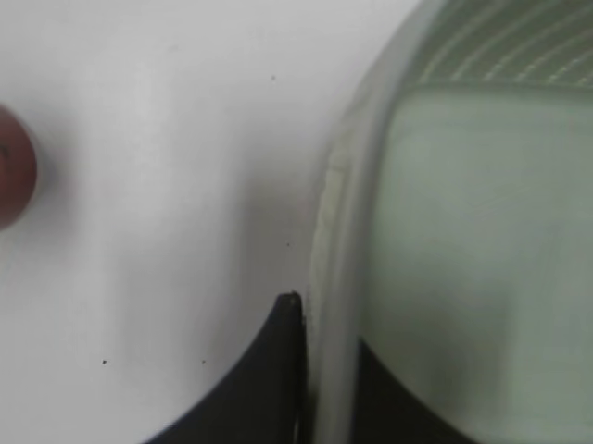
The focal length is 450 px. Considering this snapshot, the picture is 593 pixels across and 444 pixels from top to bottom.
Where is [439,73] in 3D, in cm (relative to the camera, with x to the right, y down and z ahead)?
(5.9, -5.7, 19.1)

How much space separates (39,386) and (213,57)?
16.4cm

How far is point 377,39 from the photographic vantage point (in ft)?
0.656

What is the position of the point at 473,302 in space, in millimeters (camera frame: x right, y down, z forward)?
(81, 43, 213)

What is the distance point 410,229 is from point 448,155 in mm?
37

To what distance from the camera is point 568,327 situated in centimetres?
21.9

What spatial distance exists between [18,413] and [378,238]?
179 mm

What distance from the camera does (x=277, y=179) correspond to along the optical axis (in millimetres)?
204

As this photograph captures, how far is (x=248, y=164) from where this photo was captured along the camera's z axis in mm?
202

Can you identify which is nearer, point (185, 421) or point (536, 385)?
point (185, 421)

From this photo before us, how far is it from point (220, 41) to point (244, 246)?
0.090 meters

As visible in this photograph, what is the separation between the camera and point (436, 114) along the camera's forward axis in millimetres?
196

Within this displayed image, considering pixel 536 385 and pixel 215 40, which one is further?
pixel 536 385

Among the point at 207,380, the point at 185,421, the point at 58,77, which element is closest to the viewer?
the point at 185,421

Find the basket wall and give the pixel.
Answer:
(338, 278)

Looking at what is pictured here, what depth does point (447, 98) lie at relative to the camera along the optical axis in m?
0.195

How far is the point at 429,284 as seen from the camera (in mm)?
209

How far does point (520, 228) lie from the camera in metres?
0.209
